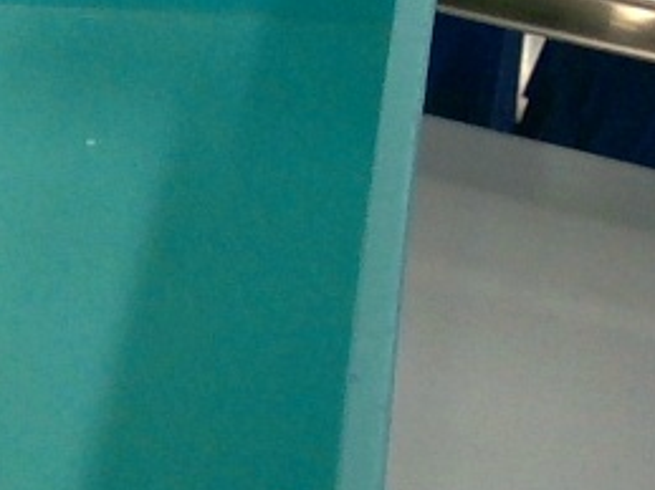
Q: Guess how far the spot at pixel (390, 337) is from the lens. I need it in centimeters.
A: 9.6 centimeters
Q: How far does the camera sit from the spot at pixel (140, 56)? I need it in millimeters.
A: 224 millimeters
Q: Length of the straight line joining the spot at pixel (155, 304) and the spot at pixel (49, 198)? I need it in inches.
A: 1.4 inches
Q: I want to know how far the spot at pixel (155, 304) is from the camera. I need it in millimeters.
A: 199 millimeters
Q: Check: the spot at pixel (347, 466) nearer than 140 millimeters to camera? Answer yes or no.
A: Yes
